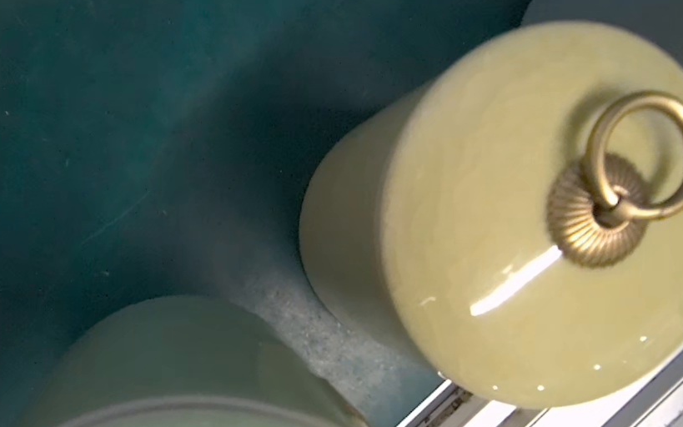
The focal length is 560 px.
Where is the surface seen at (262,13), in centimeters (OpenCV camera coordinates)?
(-3.0, -6.5, 20.4)

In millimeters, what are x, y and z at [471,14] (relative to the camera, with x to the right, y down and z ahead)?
(43, -66, 229)

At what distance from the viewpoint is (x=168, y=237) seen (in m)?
0.19

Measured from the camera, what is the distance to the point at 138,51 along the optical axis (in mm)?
190

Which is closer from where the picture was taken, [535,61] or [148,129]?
[535,61]

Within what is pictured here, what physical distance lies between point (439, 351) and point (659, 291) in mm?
46

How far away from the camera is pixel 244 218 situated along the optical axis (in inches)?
7.95

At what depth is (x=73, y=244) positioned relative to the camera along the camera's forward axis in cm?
18.2

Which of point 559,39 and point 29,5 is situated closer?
point 559,39

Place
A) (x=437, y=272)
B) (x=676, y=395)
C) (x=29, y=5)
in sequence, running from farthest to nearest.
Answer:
(x=676, y=395) → (x=29, y=5) → (x=437, y=272)

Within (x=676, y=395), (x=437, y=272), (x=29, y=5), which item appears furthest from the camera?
(x=676, y=395)

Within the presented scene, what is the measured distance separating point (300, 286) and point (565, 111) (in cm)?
10.6

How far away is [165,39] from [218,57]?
0.02 m

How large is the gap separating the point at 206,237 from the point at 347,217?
0.07 metres

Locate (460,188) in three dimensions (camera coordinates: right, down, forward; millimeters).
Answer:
(23, -4, 128)

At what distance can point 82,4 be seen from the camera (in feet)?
0.60

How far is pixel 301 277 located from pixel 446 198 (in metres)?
0.09

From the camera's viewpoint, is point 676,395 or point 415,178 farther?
point 676,395

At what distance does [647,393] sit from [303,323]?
142 mm

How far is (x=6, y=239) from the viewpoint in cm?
17.5

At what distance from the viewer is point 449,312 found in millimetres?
128

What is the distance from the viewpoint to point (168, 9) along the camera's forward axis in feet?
0.64

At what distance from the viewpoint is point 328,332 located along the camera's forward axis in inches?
8.34
